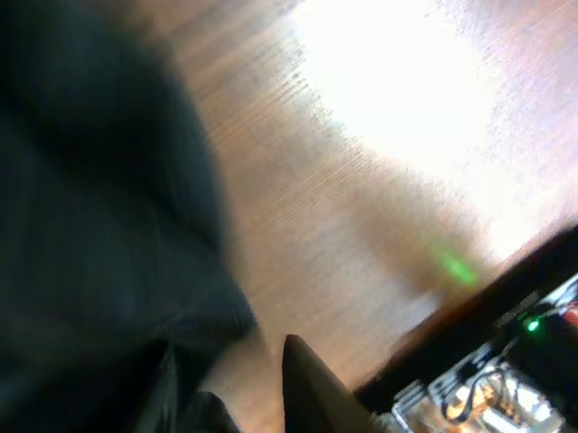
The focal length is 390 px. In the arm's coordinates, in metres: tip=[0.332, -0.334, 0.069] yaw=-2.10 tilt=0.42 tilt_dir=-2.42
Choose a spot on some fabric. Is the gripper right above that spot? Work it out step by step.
Fabric: at (47, 310)
Going straight down, the gripper lands at: (153, 202)
Gap right in the picture ~ -0.049 m
Gap up in the picture ~ -0.040 m
Picture right, in the arm's axes = (cos(yaw), sin(yaw)) = (cos(-2.10), sin(-2.10)) = (-0.505, -0.863)
Picture up, in the arm's axes = (-sin(yaw), cos(yaw)) = (0.863, -0.505)
Move = gap right * picture right + gap up * picture up = -0.049 * (-0.505, -0.863) + (-0.040) * (0.863, -0.505) = (-0.010, 0.062) m
Target = tip + move = (0.332, -0.334) + (-0.010, 0.062) = (0.322, -0.272) m
Length of the move = sqrt((-0.010)**2 + 0.062**2) = 0.063 m
Lined up (within 0.02 m)? 0.063 >= 0.02, so no
